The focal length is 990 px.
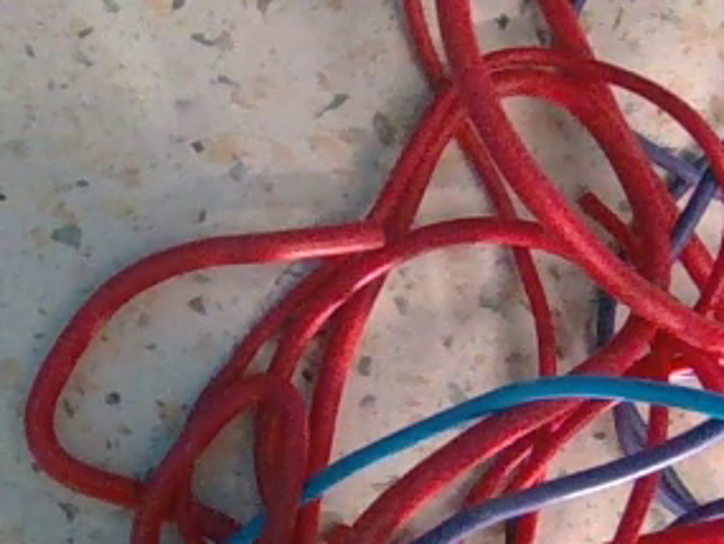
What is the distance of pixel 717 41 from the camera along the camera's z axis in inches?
4.63

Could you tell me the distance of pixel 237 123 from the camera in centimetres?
10.2

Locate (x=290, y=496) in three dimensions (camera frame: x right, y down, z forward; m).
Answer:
(-0.007, 0.022, 0.095)

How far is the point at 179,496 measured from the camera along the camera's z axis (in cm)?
10.2

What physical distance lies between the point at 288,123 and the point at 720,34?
0.052m

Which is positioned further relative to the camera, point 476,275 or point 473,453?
point 476,275

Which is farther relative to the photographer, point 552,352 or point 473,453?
point 552,352

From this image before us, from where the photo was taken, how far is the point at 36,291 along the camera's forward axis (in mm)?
98

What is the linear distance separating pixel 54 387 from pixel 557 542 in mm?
60

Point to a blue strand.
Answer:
(669, 392)

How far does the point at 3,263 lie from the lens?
97mm

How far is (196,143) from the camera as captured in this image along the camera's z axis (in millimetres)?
101

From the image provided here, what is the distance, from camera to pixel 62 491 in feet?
0.328

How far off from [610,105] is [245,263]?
4.3 cm

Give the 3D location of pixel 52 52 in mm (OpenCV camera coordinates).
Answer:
(-31, -22, 96)

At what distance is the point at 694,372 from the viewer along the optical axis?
4.22 inches
